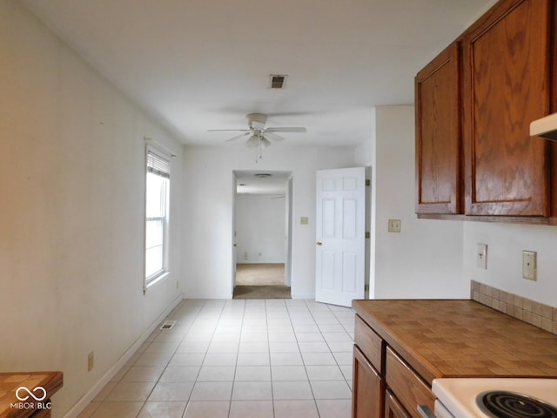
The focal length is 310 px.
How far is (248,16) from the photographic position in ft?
5.54

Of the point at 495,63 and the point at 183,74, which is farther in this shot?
the point at 183,74

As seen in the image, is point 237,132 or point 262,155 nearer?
point 237,132

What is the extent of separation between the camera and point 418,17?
5.55 ft

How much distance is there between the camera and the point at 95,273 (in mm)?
2336

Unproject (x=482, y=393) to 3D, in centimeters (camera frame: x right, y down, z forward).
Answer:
(57, 51, 88)

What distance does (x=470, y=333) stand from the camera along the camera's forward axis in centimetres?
129

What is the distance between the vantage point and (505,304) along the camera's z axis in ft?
5.02

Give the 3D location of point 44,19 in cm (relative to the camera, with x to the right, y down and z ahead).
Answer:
(-127, -103, 170)

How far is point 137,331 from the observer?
3.16 meters

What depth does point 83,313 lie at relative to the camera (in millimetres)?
2164

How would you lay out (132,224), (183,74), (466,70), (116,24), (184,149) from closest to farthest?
(466,70), (116,24), (183,74), (132,224), (184,149)

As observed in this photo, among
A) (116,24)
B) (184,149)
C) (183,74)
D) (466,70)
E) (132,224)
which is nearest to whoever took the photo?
(466,70)

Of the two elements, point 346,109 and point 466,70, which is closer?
point 466,70

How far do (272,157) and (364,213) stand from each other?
170 centimetres

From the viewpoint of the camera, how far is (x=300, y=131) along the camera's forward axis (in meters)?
3.36

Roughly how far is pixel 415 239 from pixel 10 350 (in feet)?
10.1

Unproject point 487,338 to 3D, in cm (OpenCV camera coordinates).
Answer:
(83, 51, 124)

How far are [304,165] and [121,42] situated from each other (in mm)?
3436

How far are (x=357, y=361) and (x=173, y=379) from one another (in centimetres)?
169

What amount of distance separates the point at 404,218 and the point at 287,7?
2202mm

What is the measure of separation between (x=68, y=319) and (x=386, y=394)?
1.90 meters

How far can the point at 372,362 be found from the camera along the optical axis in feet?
4.75
